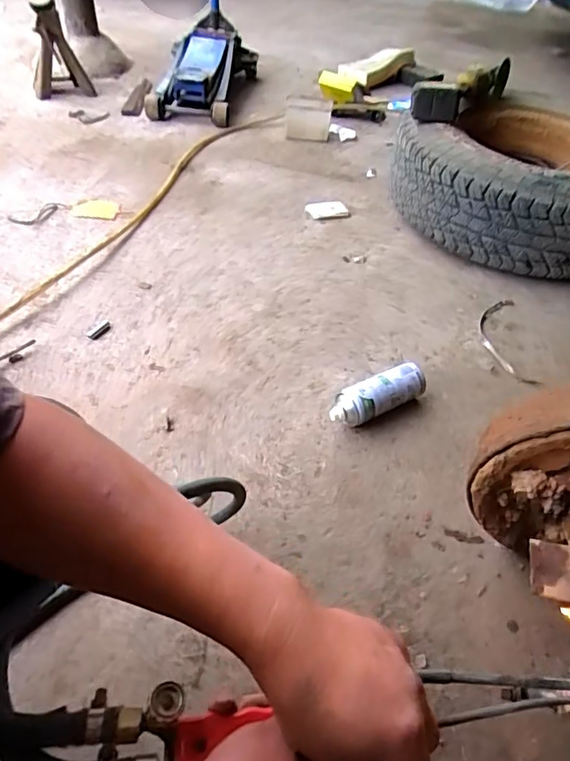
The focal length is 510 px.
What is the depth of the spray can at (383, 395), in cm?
90.0
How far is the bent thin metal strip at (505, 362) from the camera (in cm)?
108.7
